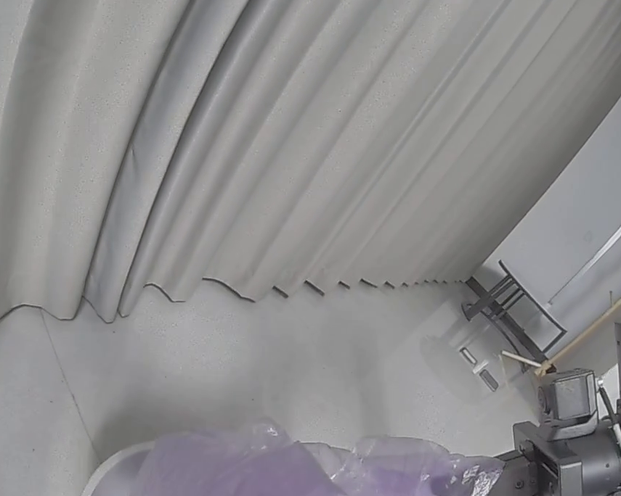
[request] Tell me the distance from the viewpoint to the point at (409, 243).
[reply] It's about 1.777 metres away.
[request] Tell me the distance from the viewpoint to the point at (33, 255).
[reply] It's about 0.599 metres away.
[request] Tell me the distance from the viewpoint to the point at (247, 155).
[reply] It's about 0.796 metres away.
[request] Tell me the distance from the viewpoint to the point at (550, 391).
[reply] It's about 0.204 metres away.
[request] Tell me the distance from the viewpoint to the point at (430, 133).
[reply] It's about 1.186 metres away.
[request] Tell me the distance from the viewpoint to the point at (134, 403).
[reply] It's about 0.649 metres away.
